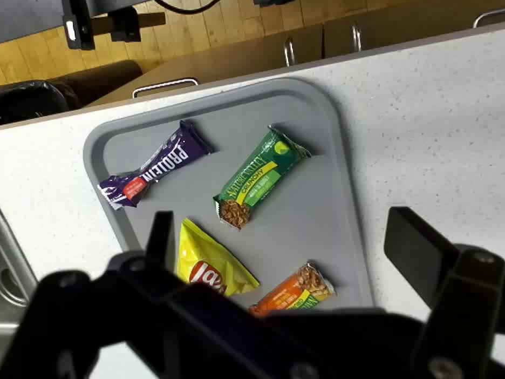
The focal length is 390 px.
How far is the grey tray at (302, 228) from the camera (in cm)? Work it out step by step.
Physical span ≈ 30.1 cm
Opposite edges: (115, 231), (351, 187)
Apparent span = √((351 - 115)² + (231 - 187)²) = 240 px
Depth = focal length · physical span / apparent span = 390 · 30.1 / 240 = 48.9 cm
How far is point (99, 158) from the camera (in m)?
0.492
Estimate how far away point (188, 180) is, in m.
0.479
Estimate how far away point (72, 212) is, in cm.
55.4
